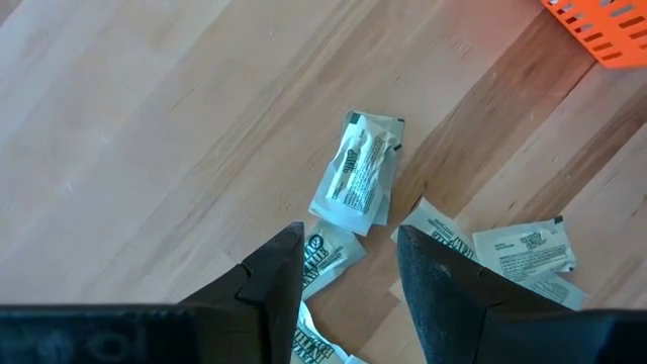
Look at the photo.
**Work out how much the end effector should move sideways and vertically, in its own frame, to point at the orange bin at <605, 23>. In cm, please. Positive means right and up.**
(12.7, 7.6)

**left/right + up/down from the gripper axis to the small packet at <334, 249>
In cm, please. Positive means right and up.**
(-0.6, -4.3)

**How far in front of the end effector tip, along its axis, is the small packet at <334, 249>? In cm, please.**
6.7

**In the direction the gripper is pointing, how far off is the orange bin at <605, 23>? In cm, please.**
8.1

